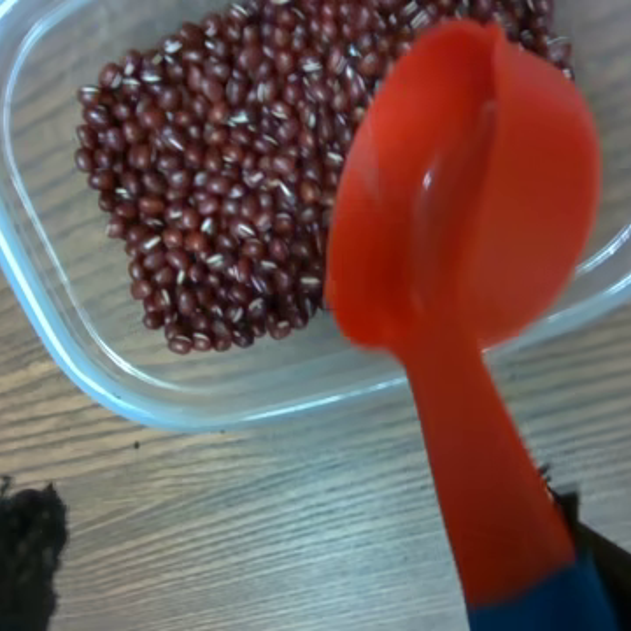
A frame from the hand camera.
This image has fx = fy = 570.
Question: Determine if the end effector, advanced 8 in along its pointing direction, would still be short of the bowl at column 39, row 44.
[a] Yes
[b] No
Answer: [b] No

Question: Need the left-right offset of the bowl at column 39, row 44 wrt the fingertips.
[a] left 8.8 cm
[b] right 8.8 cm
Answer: [a] left 8.8 cm

